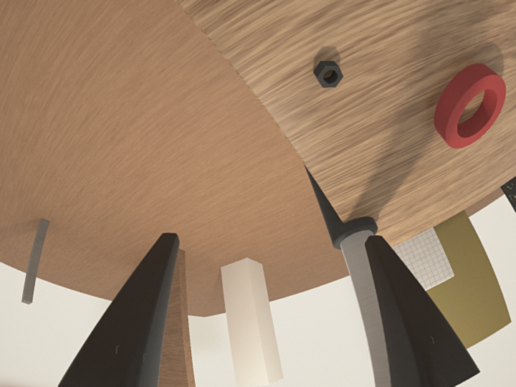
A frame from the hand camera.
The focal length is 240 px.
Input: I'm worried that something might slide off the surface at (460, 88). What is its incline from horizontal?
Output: 90°
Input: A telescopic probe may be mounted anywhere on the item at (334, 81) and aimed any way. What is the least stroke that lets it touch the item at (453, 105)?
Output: 13.7 centimetres
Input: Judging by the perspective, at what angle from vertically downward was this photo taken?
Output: 54°
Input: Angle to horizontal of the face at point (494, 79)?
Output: 0°
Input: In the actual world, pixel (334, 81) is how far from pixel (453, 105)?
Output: 14.4 centimetres
